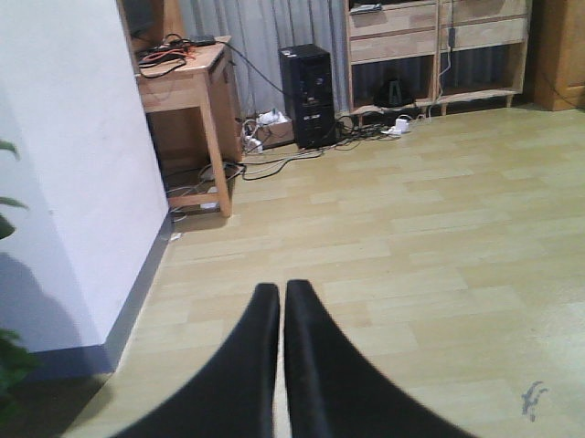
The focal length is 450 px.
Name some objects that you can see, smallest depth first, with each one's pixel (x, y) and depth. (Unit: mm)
1. wooden desk: [207, 82], 2001 mm
2. black computer tower: [306, 70], 2725 mm
3. wooden cabinet: [558, 65], 2879 mm
4. wooden shelf unit: [430, 29], 2929 mm
5. wooden cabinet: [377, 42], 2958 mm
6. white power adapter: [401, 125], 2992 mm
7. white power adapter: [252, 144], 3028 mm
8. black bag: [393, 92], 3136 mm
9. gray curtain: [258, 28], 3330 mm

